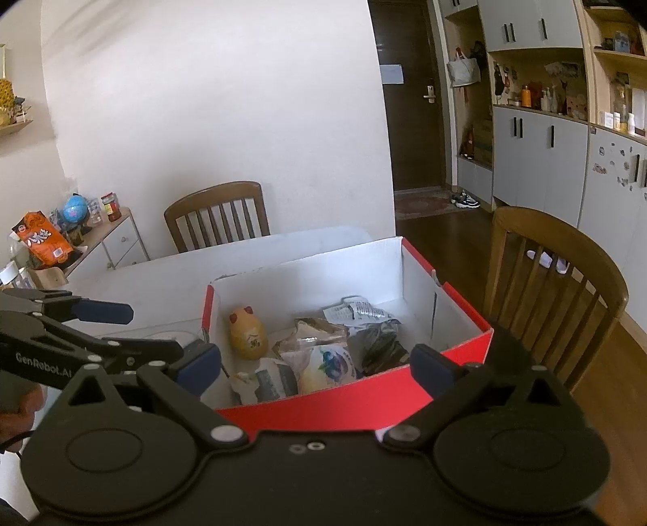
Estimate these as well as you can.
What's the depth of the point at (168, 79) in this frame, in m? about 0.986 m
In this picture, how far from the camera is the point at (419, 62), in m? about 2.268 m
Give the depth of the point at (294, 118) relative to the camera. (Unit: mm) about 1164 mm
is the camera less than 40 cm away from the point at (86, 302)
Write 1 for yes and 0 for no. 1
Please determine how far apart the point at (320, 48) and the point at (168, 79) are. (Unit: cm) about 66.4 cm
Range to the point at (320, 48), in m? about 1.000 m
